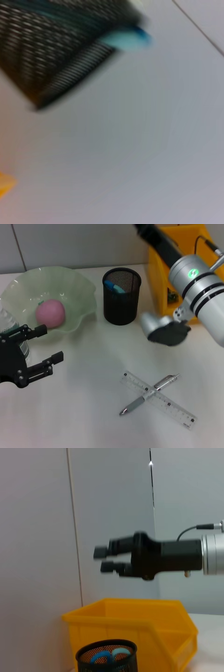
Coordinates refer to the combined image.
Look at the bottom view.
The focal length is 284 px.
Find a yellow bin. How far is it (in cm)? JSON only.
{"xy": [140, 627], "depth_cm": 46.0}
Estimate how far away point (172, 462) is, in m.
0.909
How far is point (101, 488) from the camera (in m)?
0.683
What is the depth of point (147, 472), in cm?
90.5
